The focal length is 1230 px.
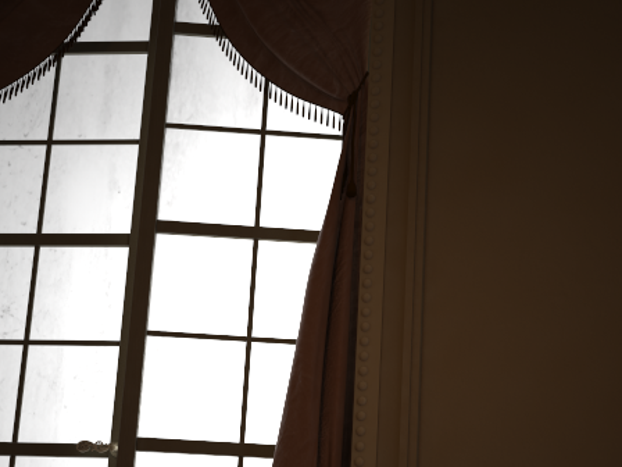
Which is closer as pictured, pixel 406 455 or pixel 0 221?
pixel 406 455

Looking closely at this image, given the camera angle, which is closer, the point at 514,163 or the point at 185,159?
the point at 514,163

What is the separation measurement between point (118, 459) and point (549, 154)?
1365mm

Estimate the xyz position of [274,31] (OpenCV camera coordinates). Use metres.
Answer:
(-0.10, -0.55, 3.49)

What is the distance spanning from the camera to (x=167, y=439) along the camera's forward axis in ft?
10.7

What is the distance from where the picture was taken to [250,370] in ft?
11.0

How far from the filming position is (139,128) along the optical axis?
3.74 meters

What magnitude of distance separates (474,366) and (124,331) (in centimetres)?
106

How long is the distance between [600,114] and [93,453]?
162 centimetres

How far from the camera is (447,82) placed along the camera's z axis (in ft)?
10.8

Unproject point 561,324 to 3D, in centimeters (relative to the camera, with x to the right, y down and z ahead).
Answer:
(60, 22, 291)

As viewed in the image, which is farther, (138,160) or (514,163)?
(138,160)

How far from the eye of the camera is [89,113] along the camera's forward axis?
379 centimetres

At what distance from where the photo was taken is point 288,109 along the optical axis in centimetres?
364

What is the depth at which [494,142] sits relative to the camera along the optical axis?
3174 millimetres

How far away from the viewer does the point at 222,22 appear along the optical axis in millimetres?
3616

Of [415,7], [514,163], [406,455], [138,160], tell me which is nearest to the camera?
[406,455]

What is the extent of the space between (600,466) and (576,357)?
0.27 m

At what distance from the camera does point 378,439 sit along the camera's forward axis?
301cm

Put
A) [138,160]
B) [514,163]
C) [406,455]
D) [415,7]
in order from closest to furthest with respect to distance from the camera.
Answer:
1. [406,455]
2. [514,163]
3. [415,7]
4. [138,160]

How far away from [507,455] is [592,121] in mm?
853

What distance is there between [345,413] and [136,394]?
58cm

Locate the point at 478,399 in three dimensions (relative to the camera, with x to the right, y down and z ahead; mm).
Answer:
(405, 400, 2942)
